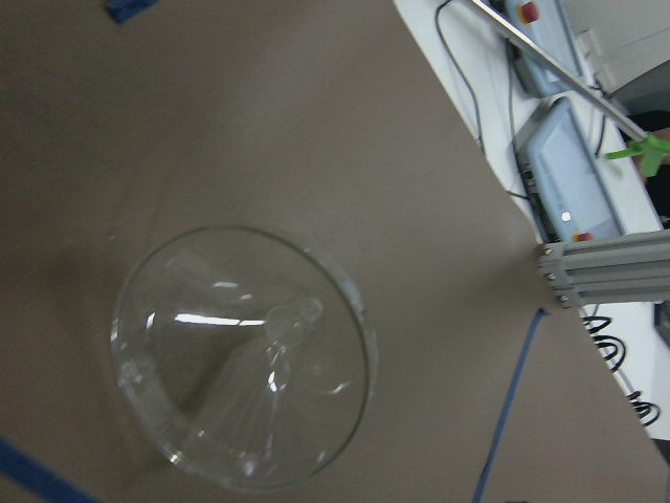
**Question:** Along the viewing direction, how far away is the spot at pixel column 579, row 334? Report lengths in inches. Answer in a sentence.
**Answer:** The spot at pixel column 579, row 334 has a depth from the camera of 20.8 inches.

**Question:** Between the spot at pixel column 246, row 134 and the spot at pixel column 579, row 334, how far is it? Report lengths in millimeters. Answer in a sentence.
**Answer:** The vector from the spot at pixel column 579, row 334 to the spot at pixel column 246, row 134 has a length of 432 millimeters.

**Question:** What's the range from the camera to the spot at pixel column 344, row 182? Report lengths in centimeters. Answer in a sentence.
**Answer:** The z-distance from the camera to the spot at pixel column 344, row 182 is 32.9 centimeters.

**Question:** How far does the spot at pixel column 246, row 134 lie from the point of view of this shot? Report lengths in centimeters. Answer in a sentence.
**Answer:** The depth of the spot at pixel column 246, row 134 is 28.2 centimeters.

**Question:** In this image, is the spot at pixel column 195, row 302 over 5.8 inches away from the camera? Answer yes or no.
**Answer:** yes

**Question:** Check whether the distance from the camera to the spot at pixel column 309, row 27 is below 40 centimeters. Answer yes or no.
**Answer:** yes

